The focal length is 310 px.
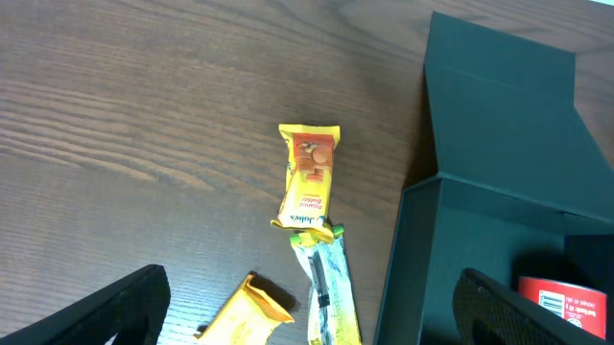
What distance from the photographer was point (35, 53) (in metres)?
0.34

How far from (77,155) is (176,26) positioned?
17.9 centimetres

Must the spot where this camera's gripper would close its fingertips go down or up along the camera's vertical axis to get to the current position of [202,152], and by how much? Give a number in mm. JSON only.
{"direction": "up", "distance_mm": 55}

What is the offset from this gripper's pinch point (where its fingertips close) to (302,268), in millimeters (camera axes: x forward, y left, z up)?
(223, 6, -65)

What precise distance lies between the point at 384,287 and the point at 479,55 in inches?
12.26

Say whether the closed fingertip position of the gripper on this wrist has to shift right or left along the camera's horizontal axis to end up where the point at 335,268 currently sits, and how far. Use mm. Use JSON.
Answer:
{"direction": "right", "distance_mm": 26}

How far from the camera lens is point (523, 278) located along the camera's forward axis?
30.9 centimetres

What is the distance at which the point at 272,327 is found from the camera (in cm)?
28.2

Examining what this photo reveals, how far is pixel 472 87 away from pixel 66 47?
0.47 m

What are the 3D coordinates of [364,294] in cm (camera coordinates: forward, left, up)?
(31.9, -5.6, -12.5)

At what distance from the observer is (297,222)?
0.30 metres

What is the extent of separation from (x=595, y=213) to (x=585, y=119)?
0.635 ft

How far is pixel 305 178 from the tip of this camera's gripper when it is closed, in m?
0.21

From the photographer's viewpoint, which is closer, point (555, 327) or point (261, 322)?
point (555, 327)

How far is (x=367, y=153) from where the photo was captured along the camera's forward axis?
352 mm

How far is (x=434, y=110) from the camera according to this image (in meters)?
0.32

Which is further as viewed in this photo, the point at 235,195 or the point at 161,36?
the point at 161,36

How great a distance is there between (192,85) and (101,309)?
1.046 ft

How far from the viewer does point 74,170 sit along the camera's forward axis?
314 millimetres

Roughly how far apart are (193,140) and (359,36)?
0.23m

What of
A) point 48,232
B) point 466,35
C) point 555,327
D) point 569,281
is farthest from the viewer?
point 466,35

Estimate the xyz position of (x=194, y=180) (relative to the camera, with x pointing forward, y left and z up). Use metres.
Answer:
(0.325, 0.120, -0.008)

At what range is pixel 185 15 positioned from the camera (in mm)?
363

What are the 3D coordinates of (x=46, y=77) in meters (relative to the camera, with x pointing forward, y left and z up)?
(0.331, 0.282, 0.103)

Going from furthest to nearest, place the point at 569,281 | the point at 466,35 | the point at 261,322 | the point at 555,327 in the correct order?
the point at 466,35, the point at 569,281, the point at 261,322, the point at 555,327

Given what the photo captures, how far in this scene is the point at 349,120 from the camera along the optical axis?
358mm

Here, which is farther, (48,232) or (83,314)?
(48,232)
